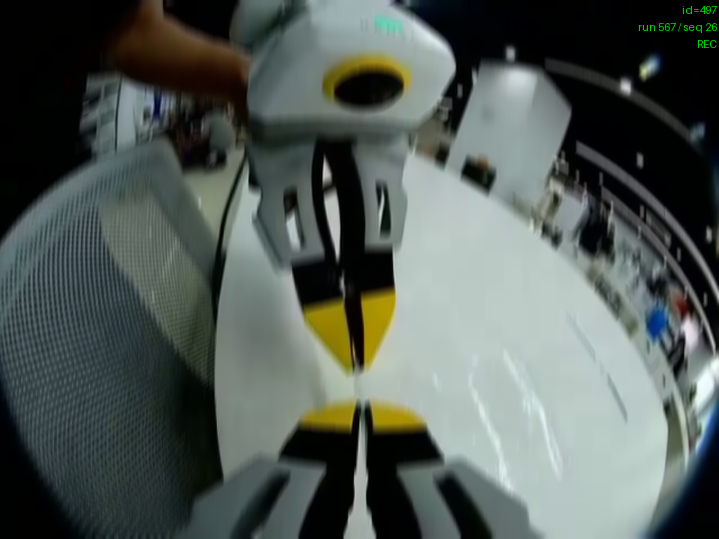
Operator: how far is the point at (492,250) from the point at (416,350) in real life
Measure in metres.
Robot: 0.357
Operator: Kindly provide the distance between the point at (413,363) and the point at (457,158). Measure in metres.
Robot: 2.515
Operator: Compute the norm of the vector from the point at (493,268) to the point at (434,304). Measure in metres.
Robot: 0.205
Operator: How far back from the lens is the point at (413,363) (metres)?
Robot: 0.198
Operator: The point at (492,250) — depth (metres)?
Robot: 0.447
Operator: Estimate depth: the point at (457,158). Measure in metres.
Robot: 2.070
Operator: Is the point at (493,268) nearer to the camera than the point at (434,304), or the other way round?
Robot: point at (434,304)
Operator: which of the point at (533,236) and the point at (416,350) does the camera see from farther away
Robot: point at (533,236)
